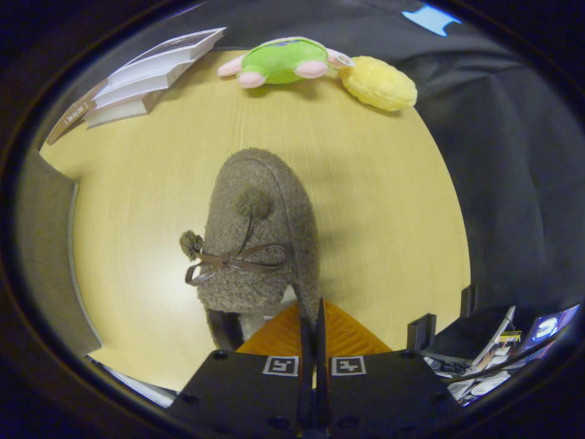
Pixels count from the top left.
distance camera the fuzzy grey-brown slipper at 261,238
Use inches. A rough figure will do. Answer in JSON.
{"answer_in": 5}

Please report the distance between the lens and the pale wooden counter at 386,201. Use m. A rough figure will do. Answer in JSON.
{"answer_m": 0.26}

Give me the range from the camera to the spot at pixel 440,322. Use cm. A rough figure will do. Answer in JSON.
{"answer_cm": 23}

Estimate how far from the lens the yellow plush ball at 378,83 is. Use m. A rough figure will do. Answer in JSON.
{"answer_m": 0.25}

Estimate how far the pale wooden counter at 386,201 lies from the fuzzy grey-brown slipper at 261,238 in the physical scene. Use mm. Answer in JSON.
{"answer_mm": 210}

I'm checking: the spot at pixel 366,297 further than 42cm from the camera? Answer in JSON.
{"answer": false}

